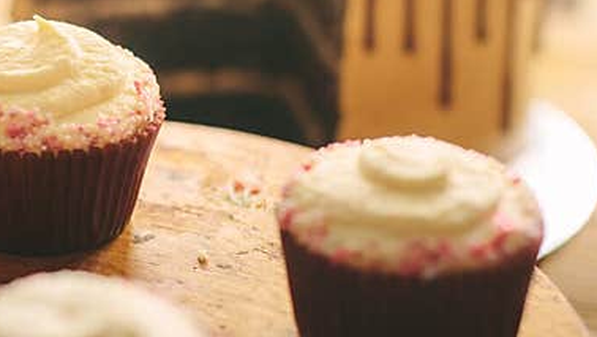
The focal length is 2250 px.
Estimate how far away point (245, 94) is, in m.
0.872
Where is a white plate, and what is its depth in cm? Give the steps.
Pixel: (558, 173)
Endpoints: (545, 102), (569, 239)
Size in the image = √((569 − 545)² + (239 − 102)²) = 139 px
True size ≈ 4.4 cm
Distance from the camera = focal length × true size ÷ size in the image = 2250 × 4.4 ÷ 139 = 71.2 cm
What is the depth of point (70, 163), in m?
0.574
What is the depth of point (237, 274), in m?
0.576
